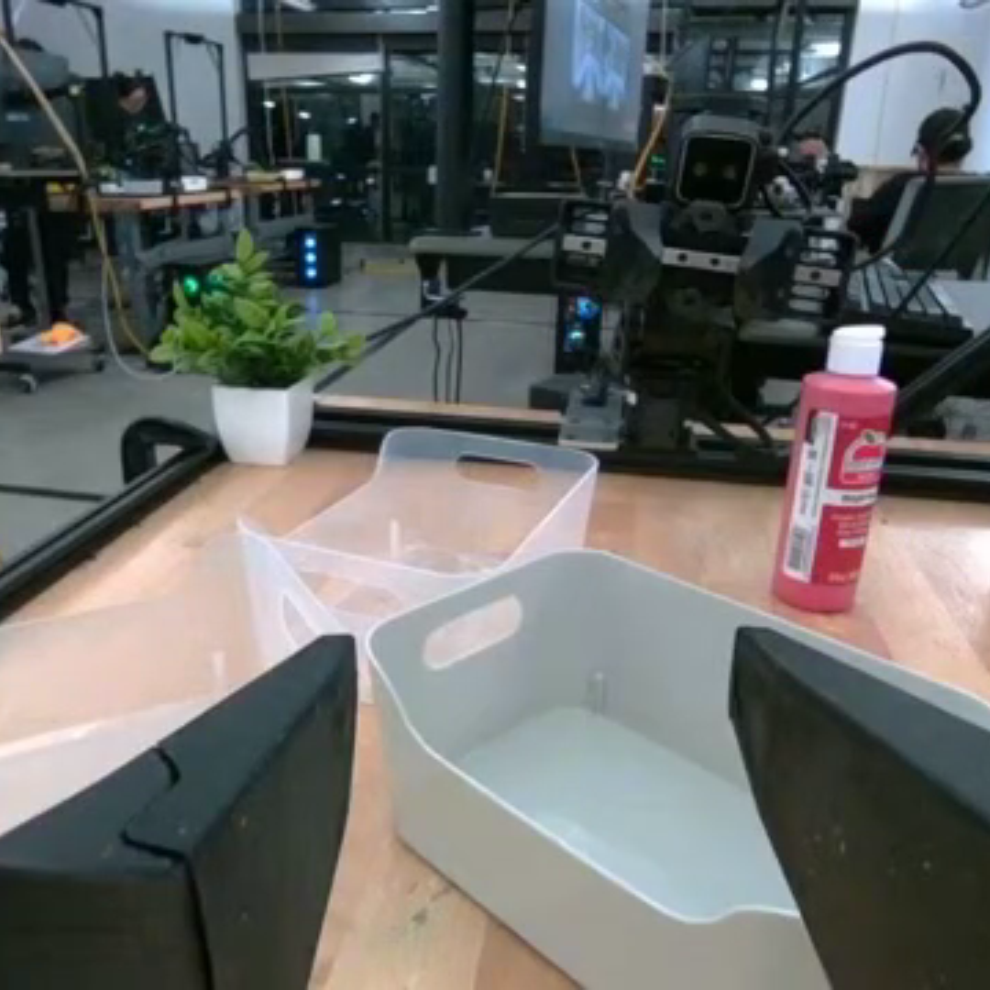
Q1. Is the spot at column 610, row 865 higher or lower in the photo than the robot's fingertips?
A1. lower

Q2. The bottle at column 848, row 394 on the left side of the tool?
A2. no

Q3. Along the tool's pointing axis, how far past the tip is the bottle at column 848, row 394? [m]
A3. about 0.376 m

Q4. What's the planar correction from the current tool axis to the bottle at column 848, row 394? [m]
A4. right: 0.201 m, down: 0.052 m

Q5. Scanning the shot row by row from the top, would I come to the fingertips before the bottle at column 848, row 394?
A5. no

